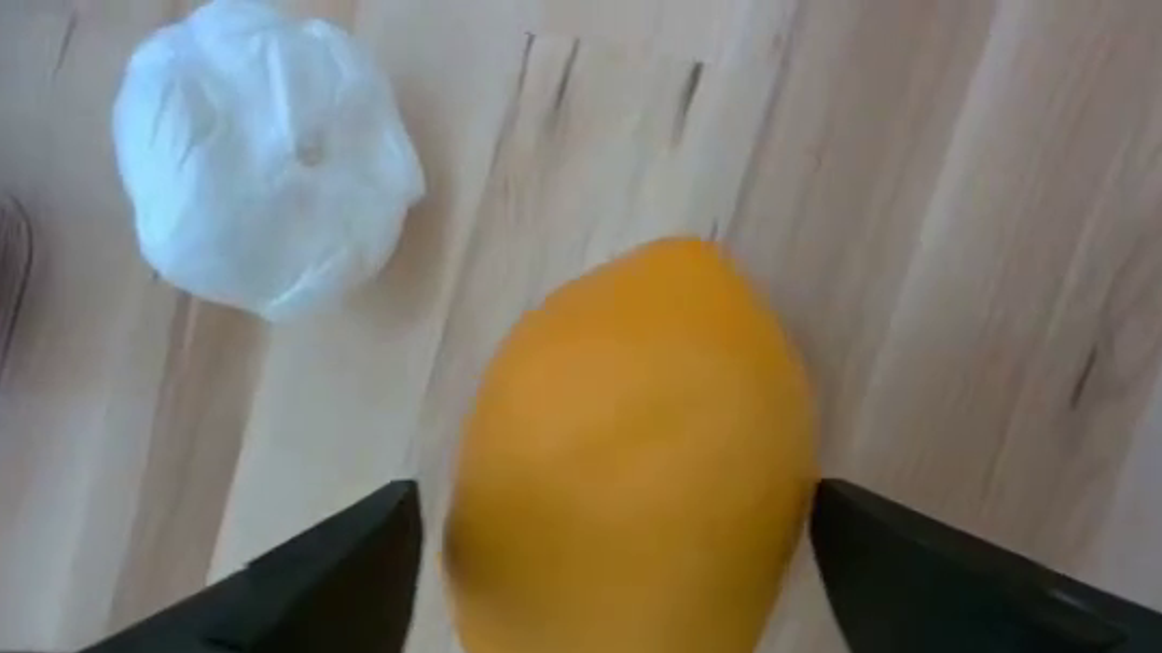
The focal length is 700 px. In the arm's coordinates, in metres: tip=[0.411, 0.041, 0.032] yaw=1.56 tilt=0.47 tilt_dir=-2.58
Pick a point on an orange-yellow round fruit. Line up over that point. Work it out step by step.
Orange-yellow round fruit: pixel (634, 496)
Going straight down, the gripper lands at: (616, 517)
Offset right in the image: about 0.006 m
Offset up in the image: about 0.005 m
Image right, in the arm's axes = (cos(yaw), sin(yaw)) = (cos(1.56), sin(1.56)) = (0.011, 1.000)
Image up, in the arm's axes = (-sin(yaw), cos(yaw)) = (-1.000, 0.011)
Move = offset right * image right + offset up * image up = 0.006 * (0.011, 1.000) + 0.005 * (-1.000, 0.011) = (-0.005, 0.006) m
Goal = tip + move = (0.411, 0.041) + (-0.005, 0.006) = (0.406, 0.047) m
Distance to move = sqrt((-0.005)^2 + 0.006^2) = 0.008 m
Lined up already (within 0.02 m)? 0.008 < 0.02, so yes
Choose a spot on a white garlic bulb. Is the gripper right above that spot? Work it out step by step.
White garlic bulb: pixel (266, 149)
Going straight down, the gripper lands at: (616, 517)
Offset right in the image: about -0.059 m
Offset up in the image: about 0.062 m
Image right, in the arm's axes = (cos(yaw), sin(yaw)) = (cos(1.56), sin(1.56)) = (0.011, 1.000)
Image up, in the arm's axes = (-sin(yaw), cos(yaw)) = (-1.000, 0.011)
Move = offset right * image right + offset up * image up = -0.059 * (0.011, 1.000) + 0.062 * (-1.000, 0.011) = (-0.063, -0.058) m
Goal = tip + move = (0.411, 0.041) + (-0.063, -0.058) = (0.348, -0.017) m
Distance to move = sqrt((-0.063)^2 + (-0.058)^2) = 0.086 m
Lined up (within 0.02 m)? 0.086 >= 0.02, so no
